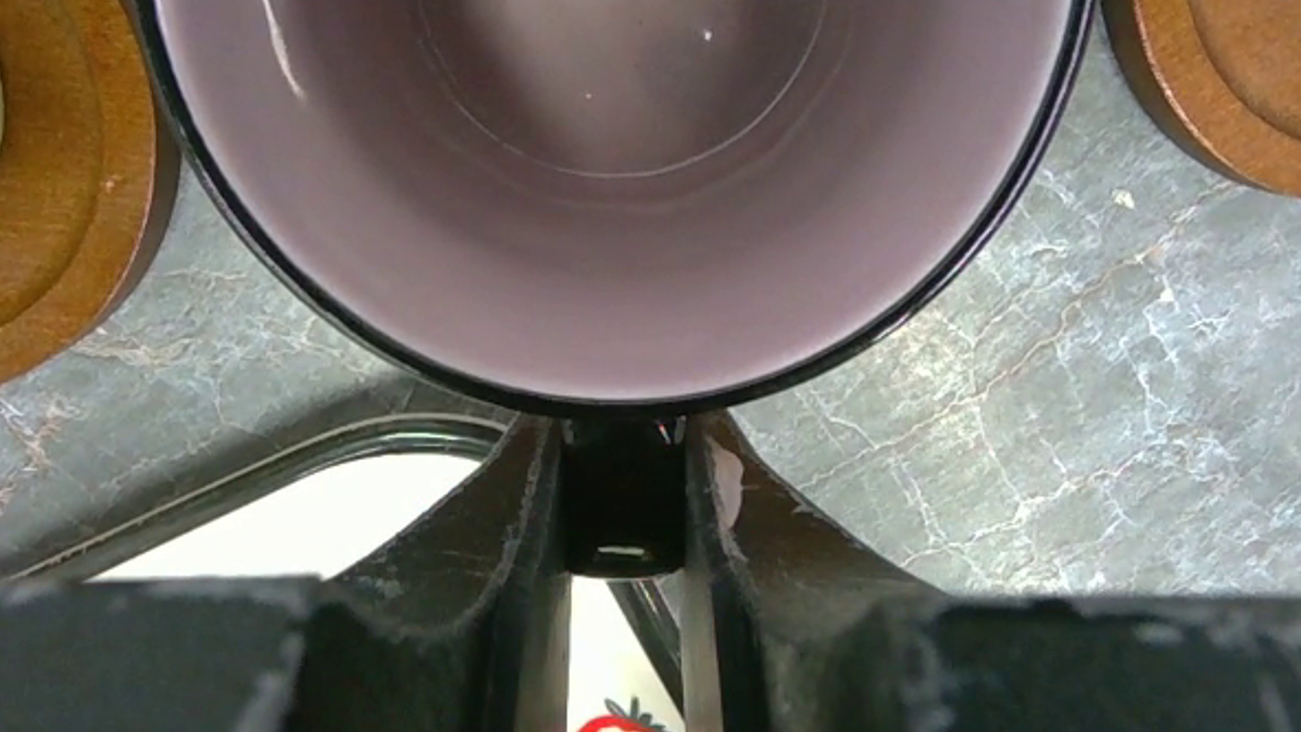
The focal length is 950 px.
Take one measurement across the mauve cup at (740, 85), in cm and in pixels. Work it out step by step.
Physical span ≈ 8.8 cm
Edges: (161, 85), (1066, 85)
Apparent span = 1066 - 161 = 905 px
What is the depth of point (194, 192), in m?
0.185
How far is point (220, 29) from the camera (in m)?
0.095
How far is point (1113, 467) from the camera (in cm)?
21.1
